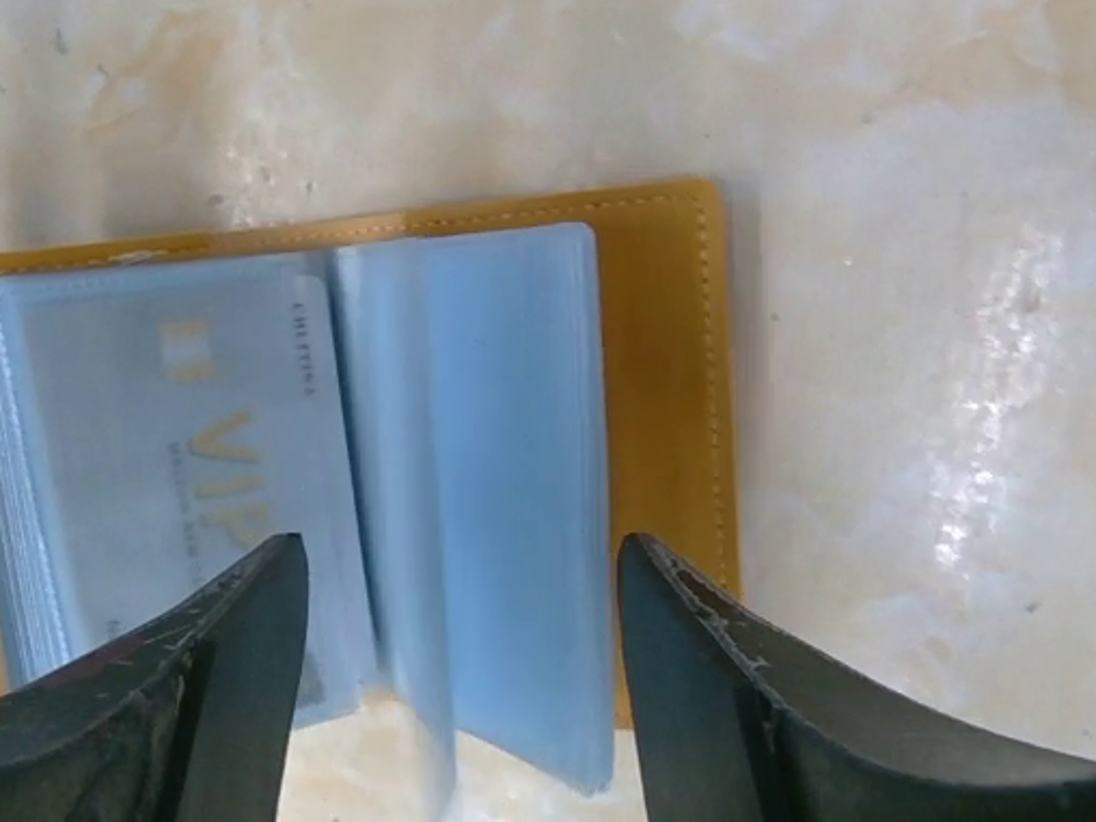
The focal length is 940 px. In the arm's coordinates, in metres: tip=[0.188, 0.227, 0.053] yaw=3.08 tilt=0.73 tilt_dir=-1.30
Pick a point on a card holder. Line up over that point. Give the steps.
Card holder: pixel (654, 223)
Going straight down, the gripper lands at: (488, 523)
Gap right in the image ≈ 0.025 m
Gap up in the image ≈ 0.053 m
Image right, in the arm's axes = (cos(yaw), sin(yaw)) = (cos(3.08), sin(3.08)) = (-0.998, 0.062)
Image up, in the arm's axes = (-sin(yaw), cos(yaw)) = (-0.062, -0.998)
Move = gap right × image right + gap up × image up = 0.025 × (-0.998, 0.062) + 0.053 × (-0.062, -0.998) = (-0.028, -0.051) m
New position = tip + move = (0.188, 0.227) + (-0.028, -0.051) = (0.160, 0.176) m
Distance to move = √((-0.028)² + (-0.051)²) = 0.058 m
Already lined up (within 0.02 m)? 0.058 ≥ 0.02, so no
